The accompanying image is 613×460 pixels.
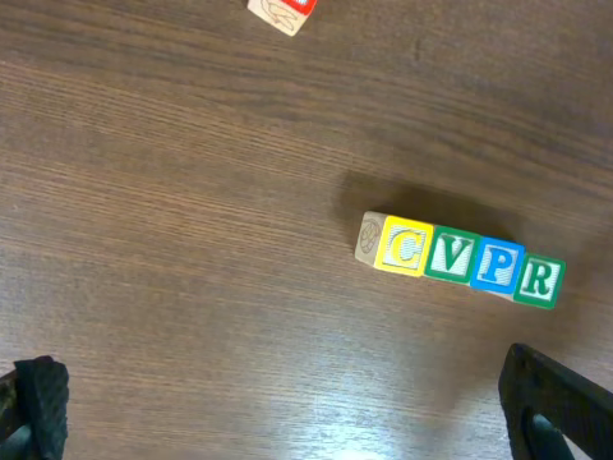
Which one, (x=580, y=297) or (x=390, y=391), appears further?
(x=580, y=297)

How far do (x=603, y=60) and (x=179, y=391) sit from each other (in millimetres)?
344

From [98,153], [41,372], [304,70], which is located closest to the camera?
[41,372]

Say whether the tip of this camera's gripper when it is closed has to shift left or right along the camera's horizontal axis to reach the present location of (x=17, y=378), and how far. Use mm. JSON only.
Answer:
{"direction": "left", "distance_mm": 46}

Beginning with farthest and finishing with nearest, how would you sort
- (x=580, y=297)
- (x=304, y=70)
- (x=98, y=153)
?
(x=580, y=297), (x=304, y=70), (x=98, y=153)

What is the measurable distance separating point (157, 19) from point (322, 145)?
113mm

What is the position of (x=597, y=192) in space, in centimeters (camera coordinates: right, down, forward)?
(19.8, -2.6, 30.0)

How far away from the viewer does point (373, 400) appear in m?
0.275

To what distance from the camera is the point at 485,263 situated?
0.819ft

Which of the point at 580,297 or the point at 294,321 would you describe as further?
the point at 580,297

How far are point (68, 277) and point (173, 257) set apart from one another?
58 millimetres

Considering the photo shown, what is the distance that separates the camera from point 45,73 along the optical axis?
20.3cm

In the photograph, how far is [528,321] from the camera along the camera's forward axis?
298mm

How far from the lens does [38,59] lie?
0.202 metres

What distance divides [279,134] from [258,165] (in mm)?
21

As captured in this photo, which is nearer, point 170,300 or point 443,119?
point 170,300

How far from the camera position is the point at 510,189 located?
28.2 centimetres

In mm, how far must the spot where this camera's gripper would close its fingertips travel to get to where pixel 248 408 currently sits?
178

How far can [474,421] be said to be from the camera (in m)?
0.297

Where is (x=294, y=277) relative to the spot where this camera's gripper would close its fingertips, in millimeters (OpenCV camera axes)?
(1, -5, 156)

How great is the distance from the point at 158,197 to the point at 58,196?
0.174 feet

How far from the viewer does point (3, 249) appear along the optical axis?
0.207 metres

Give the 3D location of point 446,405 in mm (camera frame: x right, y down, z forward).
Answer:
(95, 120, 290)

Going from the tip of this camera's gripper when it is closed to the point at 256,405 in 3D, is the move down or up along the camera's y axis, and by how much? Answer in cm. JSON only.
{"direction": "down", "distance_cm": 7.5}

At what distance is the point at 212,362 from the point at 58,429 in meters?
0.166

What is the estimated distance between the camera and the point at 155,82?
21.8 cm

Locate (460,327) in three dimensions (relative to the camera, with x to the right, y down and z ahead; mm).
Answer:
(102, 65, 285)
